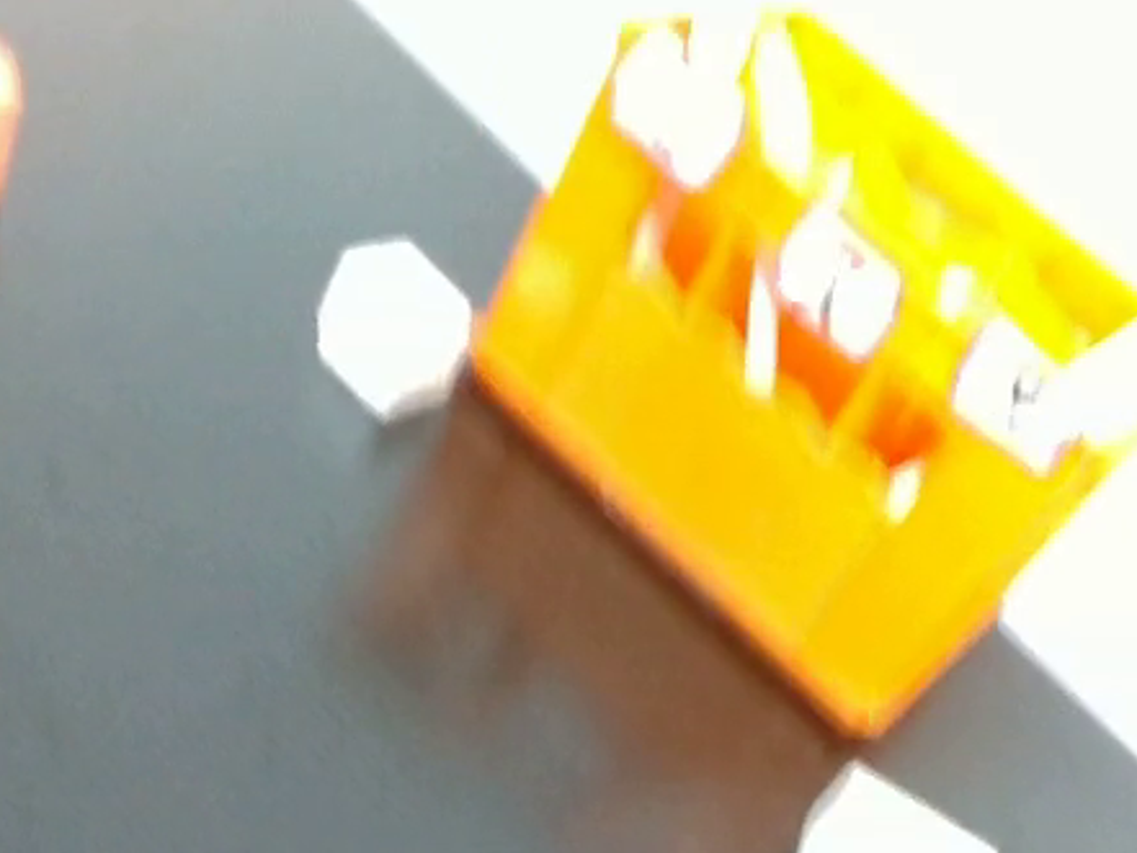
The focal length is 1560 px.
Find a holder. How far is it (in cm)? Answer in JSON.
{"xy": [720, 472], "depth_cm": 53.1}
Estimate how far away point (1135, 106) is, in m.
0.58
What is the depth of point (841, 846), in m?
0.46
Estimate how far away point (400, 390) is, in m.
0.53
